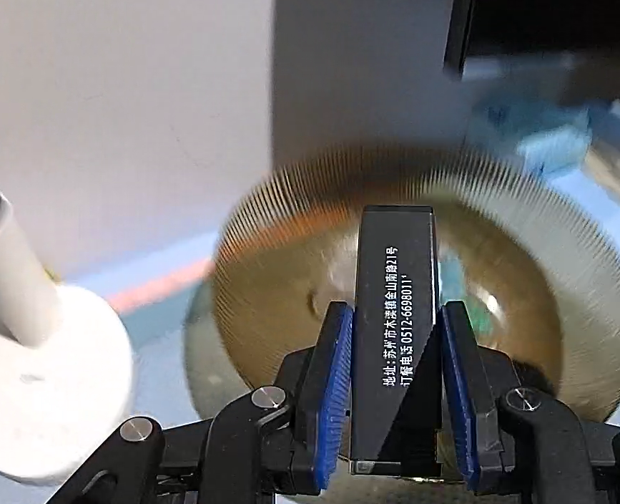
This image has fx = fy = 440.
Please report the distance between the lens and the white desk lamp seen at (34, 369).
approx. 25.5 cm
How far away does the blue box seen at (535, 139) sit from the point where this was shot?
approx. 41.9 cm
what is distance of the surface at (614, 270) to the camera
approx. 25.2 cm
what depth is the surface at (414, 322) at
approx. 11.5 cm
